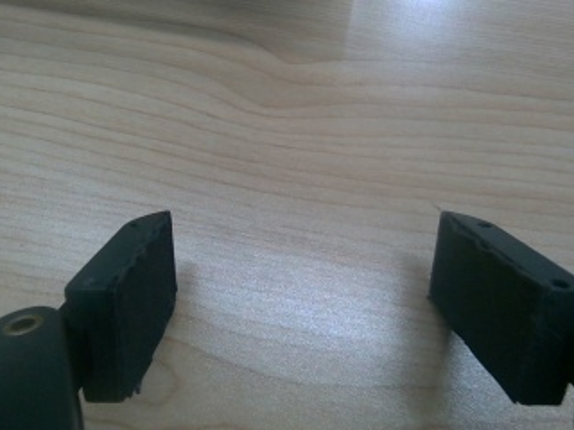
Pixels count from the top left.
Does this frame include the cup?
no
Check whether the camera can see a bare wooden table.
yes
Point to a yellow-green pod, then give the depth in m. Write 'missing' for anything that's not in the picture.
missing
